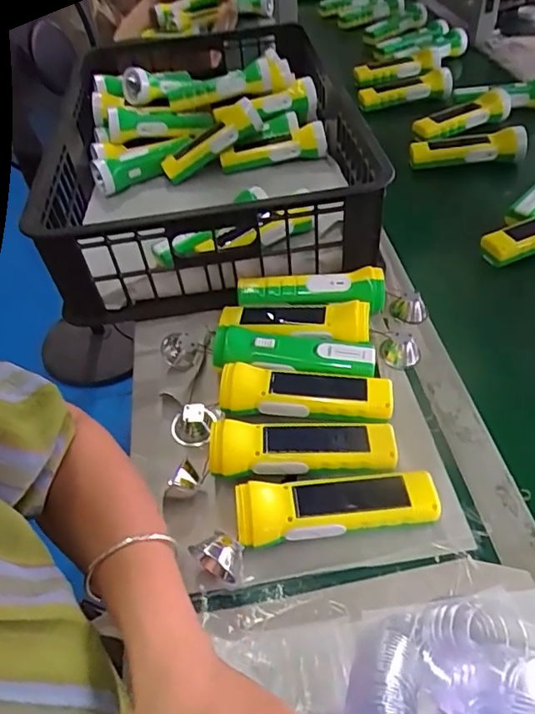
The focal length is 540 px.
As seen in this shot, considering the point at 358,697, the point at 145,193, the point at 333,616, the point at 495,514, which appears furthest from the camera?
the point at 145,193

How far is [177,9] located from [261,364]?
1.14 m

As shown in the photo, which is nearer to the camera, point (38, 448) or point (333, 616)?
point (38, 448)

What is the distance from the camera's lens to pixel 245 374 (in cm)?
52.7

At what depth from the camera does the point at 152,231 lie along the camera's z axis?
0.57 m

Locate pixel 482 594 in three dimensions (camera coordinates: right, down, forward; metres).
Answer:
(0.162, 0.179, 0.410)

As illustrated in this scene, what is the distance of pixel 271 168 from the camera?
2.797ft

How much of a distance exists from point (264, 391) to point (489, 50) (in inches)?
47.96

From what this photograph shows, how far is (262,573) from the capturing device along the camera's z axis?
43.4 cm

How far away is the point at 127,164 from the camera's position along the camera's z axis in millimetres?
826

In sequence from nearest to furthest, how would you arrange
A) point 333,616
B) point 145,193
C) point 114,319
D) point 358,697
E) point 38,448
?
point 38,448 → point 358,697 → point 333,616 → point 114,319 → point 145,193

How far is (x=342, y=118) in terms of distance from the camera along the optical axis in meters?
0.71

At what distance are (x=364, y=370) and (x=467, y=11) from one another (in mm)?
1292

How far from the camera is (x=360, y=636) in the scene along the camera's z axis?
39.6cm

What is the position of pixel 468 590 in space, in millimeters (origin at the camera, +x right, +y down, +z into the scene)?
(154, 179, 416)

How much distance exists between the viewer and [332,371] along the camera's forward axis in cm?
54.2

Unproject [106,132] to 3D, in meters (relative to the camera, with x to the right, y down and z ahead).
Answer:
(-0.262, -0.365, 0.878)

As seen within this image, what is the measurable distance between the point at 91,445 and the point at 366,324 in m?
0.31

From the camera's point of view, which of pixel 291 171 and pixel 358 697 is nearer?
pixel 358 697

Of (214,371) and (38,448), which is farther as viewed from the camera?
(214,371)

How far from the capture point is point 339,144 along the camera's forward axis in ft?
2.48

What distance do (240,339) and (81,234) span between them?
197mm

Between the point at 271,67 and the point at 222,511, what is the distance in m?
0.69
